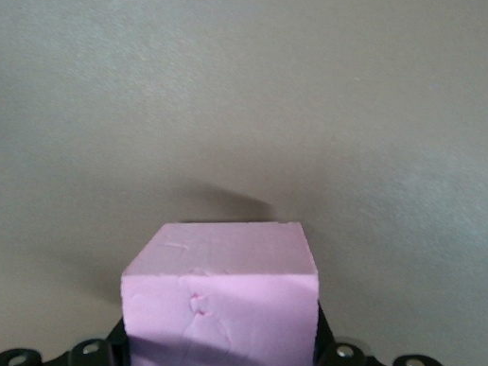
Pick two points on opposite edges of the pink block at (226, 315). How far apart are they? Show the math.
Actual size ≈ 6.2 cm
Edges: (124, 315), (317, 315)
Apparent size = 317 - 124 = 193 px
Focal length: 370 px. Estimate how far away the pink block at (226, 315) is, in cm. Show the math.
Depth = focal length * actual size / apparent size = 370 * 6.2 / 193 = 11.9 cm
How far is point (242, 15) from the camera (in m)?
0.174
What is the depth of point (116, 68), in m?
0.178
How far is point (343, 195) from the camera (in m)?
0.189
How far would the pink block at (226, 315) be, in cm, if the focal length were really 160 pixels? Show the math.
Depth = focal length * actual size / apparent size = 160 * 6.2 / 193 = 5.1 cm
